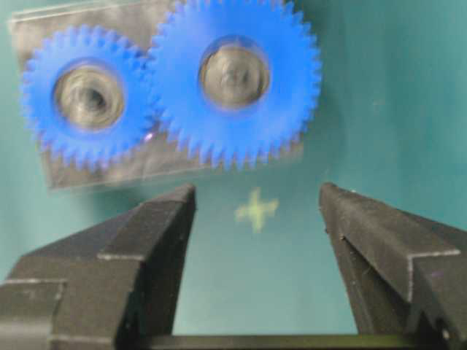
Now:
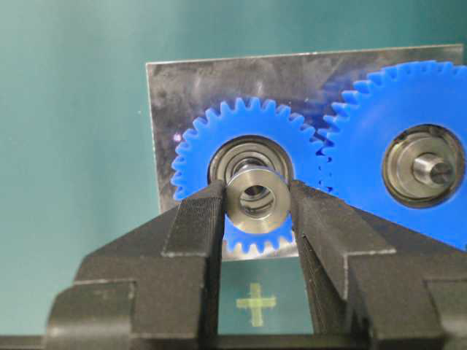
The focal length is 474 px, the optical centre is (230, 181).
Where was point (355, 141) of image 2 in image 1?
[173, 54]
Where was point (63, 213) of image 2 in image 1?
out of view
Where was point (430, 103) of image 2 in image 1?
[232, 16]
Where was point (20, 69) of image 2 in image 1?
out of view
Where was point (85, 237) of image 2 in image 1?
out of view
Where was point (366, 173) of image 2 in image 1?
[187, 82]
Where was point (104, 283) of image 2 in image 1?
on the gripper
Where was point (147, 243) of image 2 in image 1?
on the gripper
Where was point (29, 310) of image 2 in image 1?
out of view
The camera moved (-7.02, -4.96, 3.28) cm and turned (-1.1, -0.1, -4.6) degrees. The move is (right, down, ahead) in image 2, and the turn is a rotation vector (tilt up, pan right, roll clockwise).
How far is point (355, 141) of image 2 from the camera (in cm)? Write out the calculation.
Same point in image 1: (173, 54)
Lens distortion: small
Without the rotation = (173, 54) rotated by (1.1, 0.1, 4.6) degrees = (184, 40)
Parallax in x = 184 − 355 = -171 px
Pixels from centre = 184 − 230 = -46 px
Depth = (focal length × move right − pixels from centre × move ahead) ÷ parallax = (474 × (-7.02) − (-46) × 3.28) ÷ (-171) = (-3327.48 − (-150.88)) ÷ (-171) = -3176.6 ÷ (-171) = 18.6 cm
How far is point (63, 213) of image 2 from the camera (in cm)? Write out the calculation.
Same point in image 1: out of view, so can't triangulate
Estimated depth ≈ 25.8 cm
